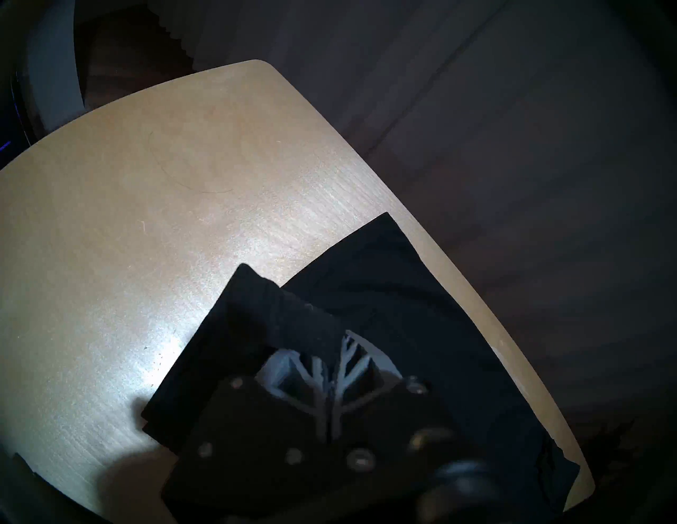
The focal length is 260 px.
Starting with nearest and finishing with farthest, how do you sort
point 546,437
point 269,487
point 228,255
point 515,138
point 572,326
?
point 269,487, point 228,255, point 546,437, point 515,138, point 572,326

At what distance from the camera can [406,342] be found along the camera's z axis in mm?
254

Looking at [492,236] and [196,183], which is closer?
[196,183]

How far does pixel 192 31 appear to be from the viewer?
102.6 cm

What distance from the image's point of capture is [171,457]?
14.2 centimetres

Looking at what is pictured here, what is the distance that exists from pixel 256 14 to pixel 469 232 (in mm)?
1118

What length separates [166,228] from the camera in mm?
193

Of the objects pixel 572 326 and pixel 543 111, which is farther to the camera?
pixel 572 326

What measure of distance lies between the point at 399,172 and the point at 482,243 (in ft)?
1.239

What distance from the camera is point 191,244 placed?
19.8cm

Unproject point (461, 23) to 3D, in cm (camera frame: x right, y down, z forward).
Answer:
(31.0, -57.9, 50.6)

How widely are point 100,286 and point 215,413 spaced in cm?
16.4

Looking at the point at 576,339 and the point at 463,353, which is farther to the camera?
the point at 576,339

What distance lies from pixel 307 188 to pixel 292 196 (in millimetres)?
21

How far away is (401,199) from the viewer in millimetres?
947

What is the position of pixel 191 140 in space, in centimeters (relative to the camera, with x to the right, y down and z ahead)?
(-13.5, -11.4, 22.6)

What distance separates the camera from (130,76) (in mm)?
972

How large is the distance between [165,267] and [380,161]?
2.814 feet

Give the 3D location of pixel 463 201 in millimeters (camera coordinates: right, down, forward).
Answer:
(422, -193, 811)

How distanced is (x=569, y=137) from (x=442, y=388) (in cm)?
70.4

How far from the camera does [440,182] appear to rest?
0.818m

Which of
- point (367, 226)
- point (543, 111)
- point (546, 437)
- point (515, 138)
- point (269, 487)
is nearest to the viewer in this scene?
point (269, 487)

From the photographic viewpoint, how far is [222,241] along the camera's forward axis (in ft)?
0.691
